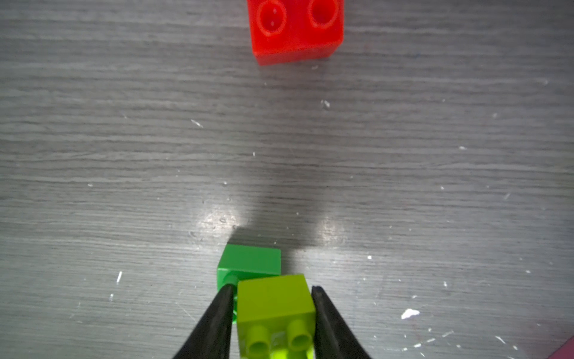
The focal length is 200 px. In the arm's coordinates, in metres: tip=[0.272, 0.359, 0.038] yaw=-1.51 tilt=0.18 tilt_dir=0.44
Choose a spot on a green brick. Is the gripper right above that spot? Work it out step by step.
Green brick: pixel (250, 259)
Spot straight below the gripper: (278, 295)
Offset right in the image ≈ -0.015 m
Offset up in the image ≈ 0.009 m
Image right, in the arm's axes = (cos(yaw), sin(yaw)) = (cos(-1.51), sin(-1.51)) = (0.061, -0.998)
Image up, in the arm's axes = (-sin(yaw), cos(yaw)) = (0.998, 0.061)
Move = offset right * image right + offset up * image up = -0.015 * (0.061, -0.998) + 0.009 * (0.998, 0.061) = (0.008, 0.016) m
Target = tip + move = (0.272, 0.359) + (0.008, 0.016) = (0.280, 0.375) m
Length of the move = sqrt(0.008^2 + 0.016^2) = 0.018 m
Lined up (within 0.02 m)? 0.018 < 0.02, so yes
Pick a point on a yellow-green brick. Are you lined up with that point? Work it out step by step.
Yellow-green brick: pixel (275, 301)
Spot straight below the gripper: (278, 295)
Offset right in the image ≈ 0.000 m
Offset up in the image ≈ 0.009 m, after correcting for the viewing angle (in raw pixels, the point is below the landing spot)
Image right, in the arm's axes = (cos(yaw), sin(yaw)) = (cos(-1.51), sin(-1.51)) = (0.061, -0.998)
Image up, in the arm's axes = (-sin(yaw), cos(yaw)) = (0.998, 0.061)
Move = offset right * image right + offset up * image up = 0.000 * (0.061, -0.998) + 0.009 * (0.998, 0.061) = (0.009, 0.001) m
Target = tip + move = (0.272, 0.359) + (0.009, 0.001) = (0.281, 0.360) m
Length of the move = sqrt(0.009^2 + 0.001^2) = 0.009 m
Lined up (within 0.02 m)? 0.009 < 0.02, so yes
